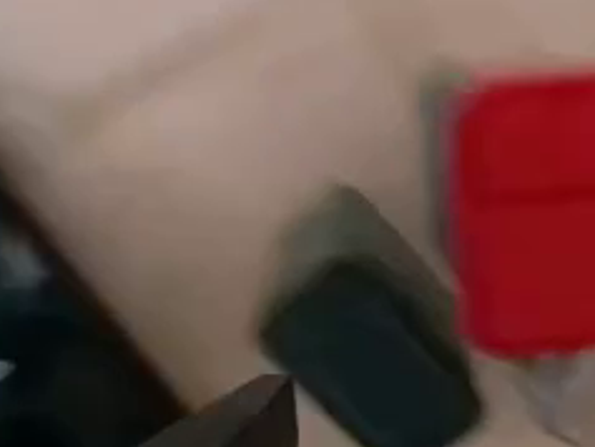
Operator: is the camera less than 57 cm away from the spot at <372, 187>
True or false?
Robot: True
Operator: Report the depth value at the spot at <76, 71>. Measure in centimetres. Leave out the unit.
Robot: 26.1
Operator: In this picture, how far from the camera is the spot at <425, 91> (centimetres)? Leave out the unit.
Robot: 25.3
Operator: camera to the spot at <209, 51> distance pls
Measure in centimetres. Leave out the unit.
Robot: 25.6
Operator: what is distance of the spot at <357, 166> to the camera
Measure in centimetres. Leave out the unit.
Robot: 26.2
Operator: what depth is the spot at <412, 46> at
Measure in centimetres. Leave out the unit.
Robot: 25.0
